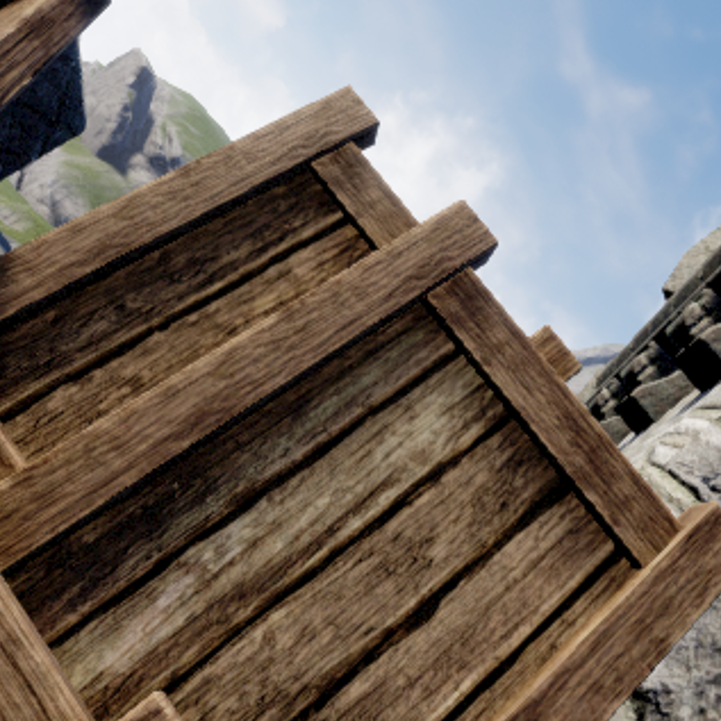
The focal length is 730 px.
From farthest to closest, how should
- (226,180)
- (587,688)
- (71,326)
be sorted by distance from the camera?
(226,180) → (71,326) → (587,688)

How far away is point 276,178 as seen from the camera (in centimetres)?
209

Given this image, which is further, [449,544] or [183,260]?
[183,260]

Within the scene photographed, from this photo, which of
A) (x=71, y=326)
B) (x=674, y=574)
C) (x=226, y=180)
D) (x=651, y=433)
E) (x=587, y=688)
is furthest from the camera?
(x=651, y=433)

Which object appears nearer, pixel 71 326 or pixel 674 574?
pixel 674 574

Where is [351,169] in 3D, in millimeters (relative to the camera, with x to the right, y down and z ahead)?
(-18, -566, 2146)

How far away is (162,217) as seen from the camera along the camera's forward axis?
1995 mm

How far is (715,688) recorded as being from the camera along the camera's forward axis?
222cm

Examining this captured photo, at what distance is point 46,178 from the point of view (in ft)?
248

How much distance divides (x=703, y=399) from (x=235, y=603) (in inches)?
82.8

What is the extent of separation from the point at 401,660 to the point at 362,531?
0.29 metres

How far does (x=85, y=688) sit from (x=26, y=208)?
224 feet

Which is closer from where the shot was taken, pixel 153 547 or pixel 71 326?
pixel 153 547

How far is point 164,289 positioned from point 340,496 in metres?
0.74

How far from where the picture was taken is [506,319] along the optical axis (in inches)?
72.9

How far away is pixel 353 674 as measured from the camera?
1582 mm

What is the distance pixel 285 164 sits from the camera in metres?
2.10

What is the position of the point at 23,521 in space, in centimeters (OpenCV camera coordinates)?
(-66, 32, 154)

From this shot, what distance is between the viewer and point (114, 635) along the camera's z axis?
5.07ft

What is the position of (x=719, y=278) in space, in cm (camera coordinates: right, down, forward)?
(206, -47, 395)

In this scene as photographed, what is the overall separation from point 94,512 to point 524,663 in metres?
0.98

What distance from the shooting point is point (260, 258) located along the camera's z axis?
2.05 meters

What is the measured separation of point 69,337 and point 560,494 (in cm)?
129
